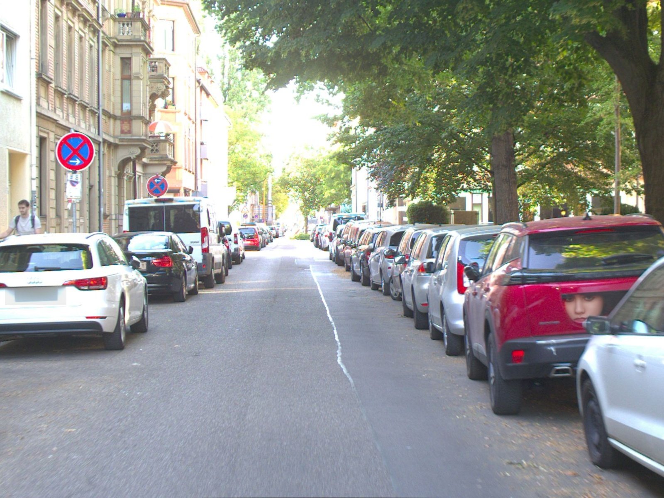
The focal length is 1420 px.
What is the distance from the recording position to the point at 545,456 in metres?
9.68

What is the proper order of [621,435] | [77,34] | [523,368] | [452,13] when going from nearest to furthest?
[621,435] < [523,368] < [452,13] < [77,34]

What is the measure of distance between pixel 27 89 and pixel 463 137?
81.4 feet

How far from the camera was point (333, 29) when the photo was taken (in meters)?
28.4

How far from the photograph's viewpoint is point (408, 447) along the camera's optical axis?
9.81m

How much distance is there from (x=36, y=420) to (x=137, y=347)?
632 centimetres

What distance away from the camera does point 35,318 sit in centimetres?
1630

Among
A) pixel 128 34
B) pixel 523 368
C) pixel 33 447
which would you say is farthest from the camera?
pixel 128 34

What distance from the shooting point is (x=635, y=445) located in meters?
8.36

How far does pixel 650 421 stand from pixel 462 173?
49.6 m

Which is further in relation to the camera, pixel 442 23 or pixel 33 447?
pixel 442 23

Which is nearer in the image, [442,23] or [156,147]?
[442,23]

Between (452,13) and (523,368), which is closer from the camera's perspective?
(523,368)

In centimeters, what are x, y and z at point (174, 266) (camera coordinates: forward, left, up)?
(2717, 302, -33)

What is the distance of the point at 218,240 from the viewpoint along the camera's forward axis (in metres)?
33.2

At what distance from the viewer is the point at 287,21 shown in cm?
2910

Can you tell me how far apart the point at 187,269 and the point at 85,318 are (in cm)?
1112

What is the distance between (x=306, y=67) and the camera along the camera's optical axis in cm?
2948

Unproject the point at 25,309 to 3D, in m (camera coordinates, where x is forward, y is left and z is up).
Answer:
(16.36, 3.54, -0.70)

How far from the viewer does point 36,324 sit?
16285mm

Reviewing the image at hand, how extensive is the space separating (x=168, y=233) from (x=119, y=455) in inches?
751

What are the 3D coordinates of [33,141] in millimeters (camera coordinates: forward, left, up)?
(33119, 6966, 2493)

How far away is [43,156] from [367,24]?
8.44 m
